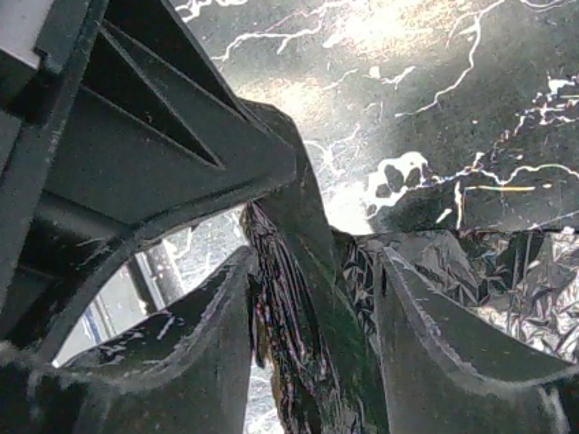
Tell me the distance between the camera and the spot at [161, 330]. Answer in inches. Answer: 3.6 inches
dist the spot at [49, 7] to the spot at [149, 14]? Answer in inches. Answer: 1.6 inches
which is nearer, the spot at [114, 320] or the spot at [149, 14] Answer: The spot at [149, 14]
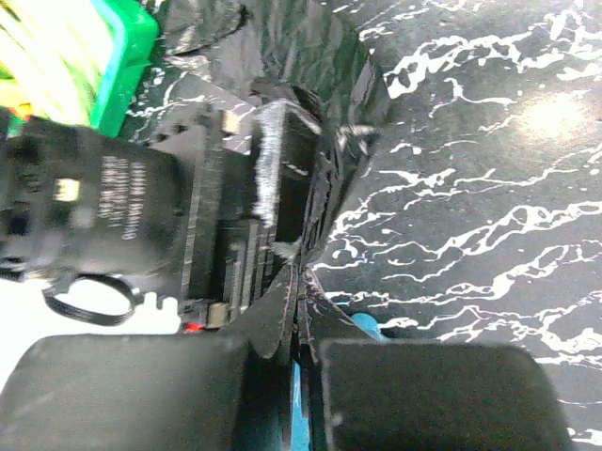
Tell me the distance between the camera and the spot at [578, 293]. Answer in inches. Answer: 13.0 inches
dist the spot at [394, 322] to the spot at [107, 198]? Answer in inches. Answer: 14.8 inches
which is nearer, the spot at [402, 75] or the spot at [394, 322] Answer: The spot at [402, 75]
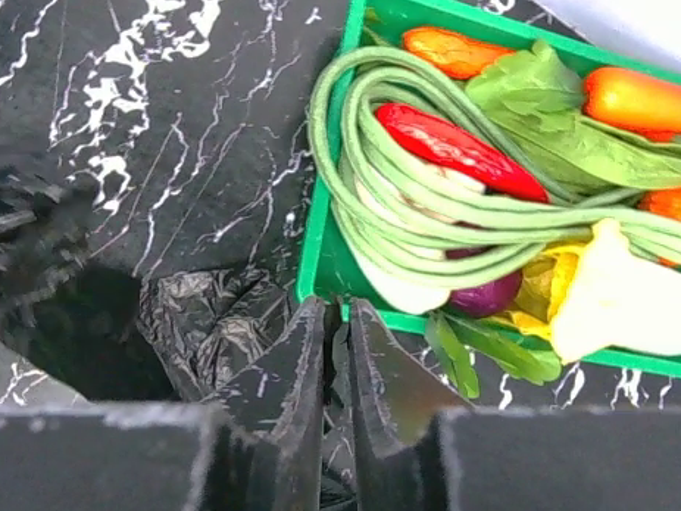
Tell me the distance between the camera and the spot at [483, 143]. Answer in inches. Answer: 16.2 inches
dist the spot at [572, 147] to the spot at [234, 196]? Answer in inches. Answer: 10.5 inches
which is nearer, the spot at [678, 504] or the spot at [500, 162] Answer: The spot at [678, 504]
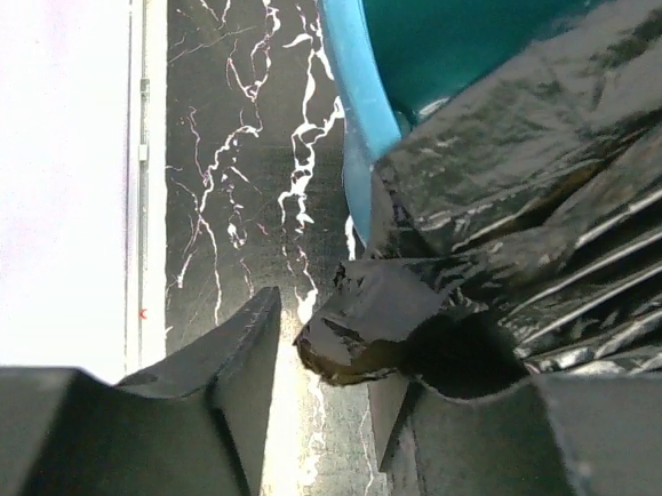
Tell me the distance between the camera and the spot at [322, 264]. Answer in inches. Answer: 13.7 inches
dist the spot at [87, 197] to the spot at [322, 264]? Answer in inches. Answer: 7.1 inches
